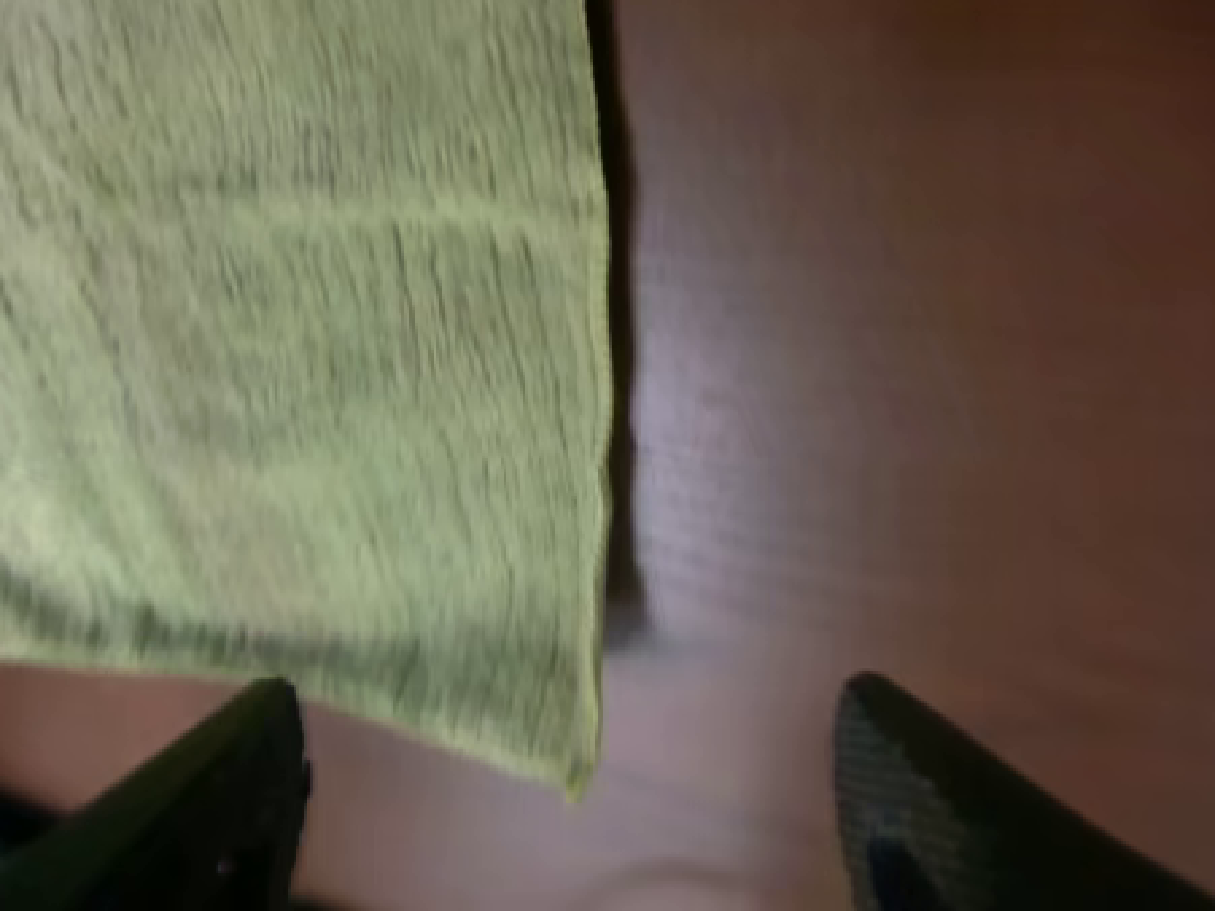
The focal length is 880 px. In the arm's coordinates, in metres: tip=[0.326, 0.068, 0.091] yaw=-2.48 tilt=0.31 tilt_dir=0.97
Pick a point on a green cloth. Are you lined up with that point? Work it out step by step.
Green cloth: pixel (154, 200)
Spot straight below the gripper: (708, 355)
Offset right in the image ≈ -0.132 m
Offset up in the image ≈ 0.021 m
Image right, in the arm's axes = (cos(yaw), sin(yaw)) = (cos(-2.48), sin(-2.48)) = (-0.789, -0.614)
Image up, in the arm's axes = (-sin(yaw), cos(yaw)) = (0.614, -0.789)
Move = offset right * image right + offset up * image up = -0.132 * (-0.789, -0.614) + 0.021 * (0.614, -0.789) = (0.117, 0.064) m
Goal = tip + move = (0.326, 0.068) + (0.117, 0.064) = (0.443, 0.132) m
Length of the move = sqrt(0.117^2 + 0.064^2) = 0.133 m
Lined up (within 0.02 m)? 0.133 >= 0.02, so no
